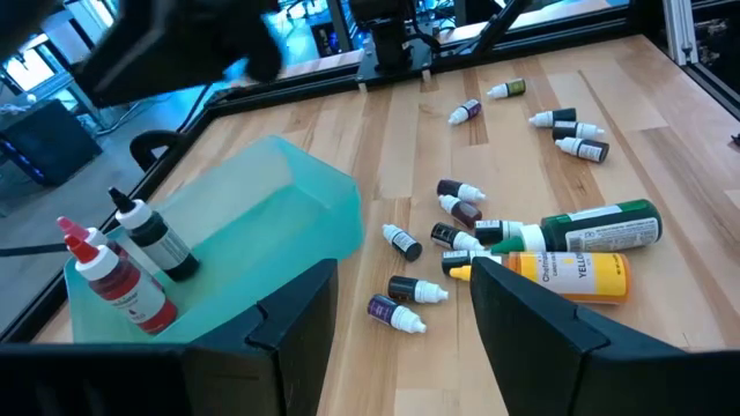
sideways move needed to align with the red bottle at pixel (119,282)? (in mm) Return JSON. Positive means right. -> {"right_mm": -225}
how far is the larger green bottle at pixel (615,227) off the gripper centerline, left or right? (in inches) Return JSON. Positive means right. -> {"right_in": 6.6}
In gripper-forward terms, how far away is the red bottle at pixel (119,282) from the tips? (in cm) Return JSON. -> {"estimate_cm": 17.7}
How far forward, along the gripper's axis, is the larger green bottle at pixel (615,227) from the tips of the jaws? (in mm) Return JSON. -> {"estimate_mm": 157}
